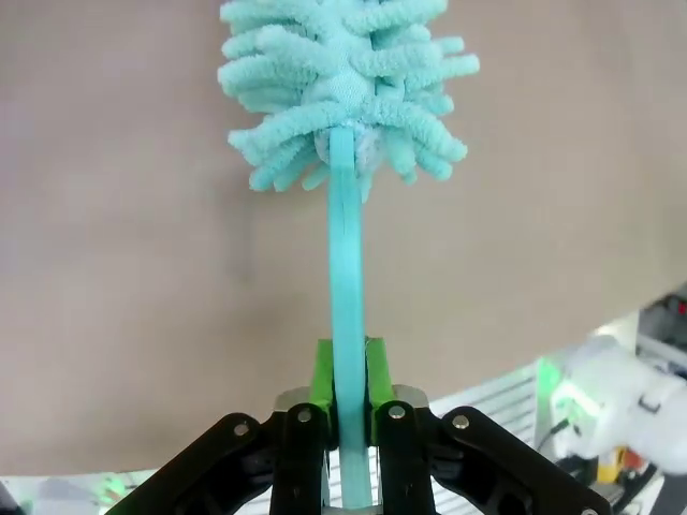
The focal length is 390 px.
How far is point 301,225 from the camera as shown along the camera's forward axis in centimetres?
24.8

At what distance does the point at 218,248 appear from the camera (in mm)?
234

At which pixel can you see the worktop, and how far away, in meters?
(129,268), 0.218 meters

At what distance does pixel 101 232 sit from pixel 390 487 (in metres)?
0.22

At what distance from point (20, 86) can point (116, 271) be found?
0.470 ft

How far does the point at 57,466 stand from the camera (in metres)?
0.22

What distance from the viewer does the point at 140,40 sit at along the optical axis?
0.637 feet

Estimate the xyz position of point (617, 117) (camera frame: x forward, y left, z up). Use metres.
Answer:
(0.333, -0.318, 0.167)

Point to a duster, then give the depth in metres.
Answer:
[344, 96], 0.112 metres

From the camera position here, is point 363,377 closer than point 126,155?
Yes

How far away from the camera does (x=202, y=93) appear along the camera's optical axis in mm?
214

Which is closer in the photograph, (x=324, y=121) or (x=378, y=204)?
(x=324, y=121)

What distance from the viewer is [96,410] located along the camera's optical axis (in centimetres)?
22.3

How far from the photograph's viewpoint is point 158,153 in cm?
21.3

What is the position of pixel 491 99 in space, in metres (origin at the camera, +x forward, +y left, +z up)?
(0.278, -0.126, 0.134)

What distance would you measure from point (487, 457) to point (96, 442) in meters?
0.27

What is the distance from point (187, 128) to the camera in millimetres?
215

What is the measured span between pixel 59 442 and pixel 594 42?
62.4cm

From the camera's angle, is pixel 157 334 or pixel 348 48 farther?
pixel 157 334
